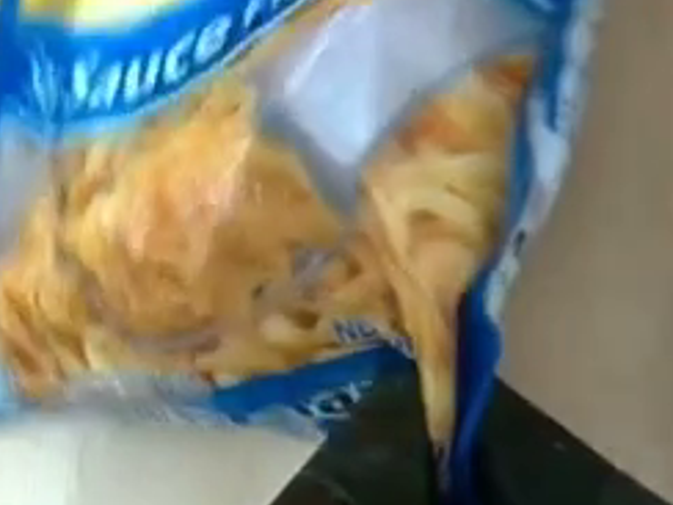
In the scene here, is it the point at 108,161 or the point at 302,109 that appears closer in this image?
the point at 302,109

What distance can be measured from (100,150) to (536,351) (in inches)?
2.78

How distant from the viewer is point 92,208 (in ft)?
0.410

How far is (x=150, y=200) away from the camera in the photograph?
4.49 inches

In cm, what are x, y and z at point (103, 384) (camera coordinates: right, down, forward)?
(-3.6, 2.0, 13.6)

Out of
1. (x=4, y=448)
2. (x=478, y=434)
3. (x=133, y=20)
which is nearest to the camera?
(x=478, y=434)

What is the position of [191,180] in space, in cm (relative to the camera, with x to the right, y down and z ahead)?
(-1.8, -0.9, 10.9)

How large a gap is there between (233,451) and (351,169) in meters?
0.082

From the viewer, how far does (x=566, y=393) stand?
0.433 feet

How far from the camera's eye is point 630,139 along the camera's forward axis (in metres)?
0.134

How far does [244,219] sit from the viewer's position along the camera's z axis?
10.4cm

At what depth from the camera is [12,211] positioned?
14.6cm

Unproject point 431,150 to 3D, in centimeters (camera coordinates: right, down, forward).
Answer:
(1.0, -1.1, 9.5)

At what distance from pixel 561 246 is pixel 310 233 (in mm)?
51

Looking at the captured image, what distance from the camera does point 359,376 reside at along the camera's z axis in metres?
0.113

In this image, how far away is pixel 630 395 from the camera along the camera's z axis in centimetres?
12.7

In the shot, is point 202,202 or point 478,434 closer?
point 478,434

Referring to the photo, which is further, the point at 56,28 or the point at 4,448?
the point at 4,448

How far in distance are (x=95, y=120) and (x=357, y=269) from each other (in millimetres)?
52

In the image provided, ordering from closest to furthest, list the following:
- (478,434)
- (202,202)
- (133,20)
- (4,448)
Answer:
(478,434) < (202,202) < (133,20) < (4,448)

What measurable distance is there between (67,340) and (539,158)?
0.076 m

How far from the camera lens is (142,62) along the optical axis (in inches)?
4.90

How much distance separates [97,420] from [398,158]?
0.364ft
